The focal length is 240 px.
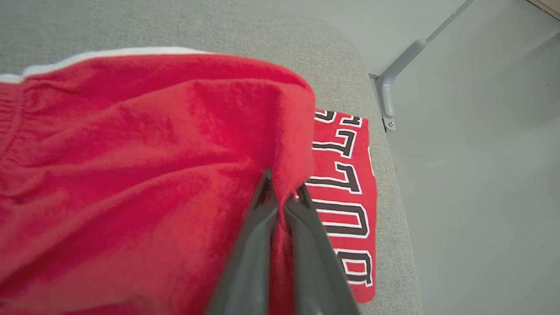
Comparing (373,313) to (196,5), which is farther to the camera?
(196,5)

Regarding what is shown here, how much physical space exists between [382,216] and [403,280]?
0.189ft

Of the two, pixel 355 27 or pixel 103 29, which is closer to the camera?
pixel 103 29

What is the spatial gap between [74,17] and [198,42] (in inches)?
4.23

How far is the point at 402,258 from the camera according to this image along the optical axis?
0.225 m

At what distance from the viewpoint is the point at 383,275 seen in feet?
0.686

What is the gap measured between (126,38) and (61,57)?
0.053m

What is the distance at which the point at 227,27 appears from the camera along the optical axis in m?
0.260

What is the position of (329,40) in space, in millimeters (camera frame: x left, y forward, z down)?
(-71, 338, -167)

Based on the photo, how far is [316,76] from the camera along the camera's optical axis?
28.4cm

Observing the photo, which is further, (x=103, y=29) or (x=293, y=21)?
(x=293, y=21)

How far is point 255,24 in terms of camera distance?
282mm

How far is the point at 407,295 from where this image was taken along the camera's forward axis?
0.210 meters

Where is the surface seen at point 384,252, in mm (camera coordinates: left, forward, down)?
(-95, 219, 87)

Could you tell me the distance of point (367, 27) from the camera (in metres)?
0.638

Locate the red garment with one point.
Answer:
(108, 165)

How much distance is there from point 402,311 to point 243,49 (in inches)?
11.52

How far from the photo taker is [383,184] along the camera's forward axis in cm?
24.8
